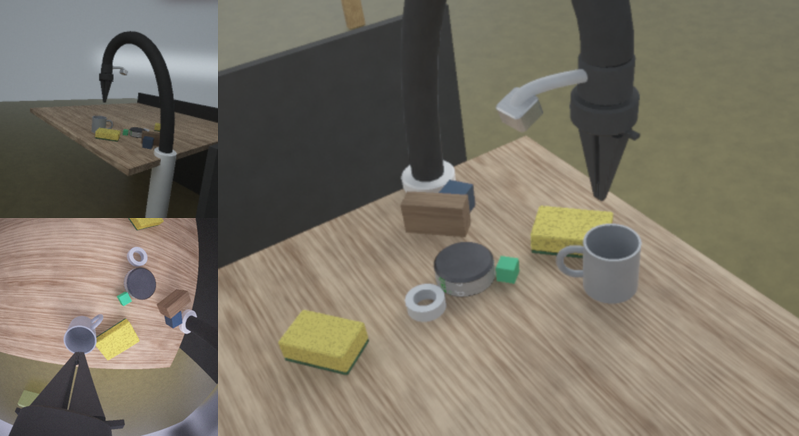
How much is the distance from the block seen at (124, 299) to the can seen at (139, 283), in cm? Answer in a sentence.
The distance separating the block seen at (124, 299) and the can seen at (139, 283) is roughly 5.6 centimetres.
I need to know which is nearer the camera, the mug seen at (81, 334) or the can seen at (139, 283). Answer in a sentence.
Between the mug seen at (81, 334) and the can seen at (139, 283), the lens is nearest to the can.
what is distance between the point at (138, 312) and the sponge seen at (117, 339)
Answer in cm. Answer in a sentence.
In the real scene, the point at (138, 312) and the sponge seen at (117, 339) are separated by 10.3 centimetres, point to point.
Say how far the point at (49, 299) is from the point at (165, 405). Answer in cm. Answer in a sentence.
The actual distance between the point at (49, 299) and the point at (165, 405) is close to 277.8 centimetres.
what depth is the sponge seen at (117, 339) at
Answer in cm. Answer in a sentence.
The camera sees the sponge seen at (117, 339) at a depth of 31.1 centimetres.
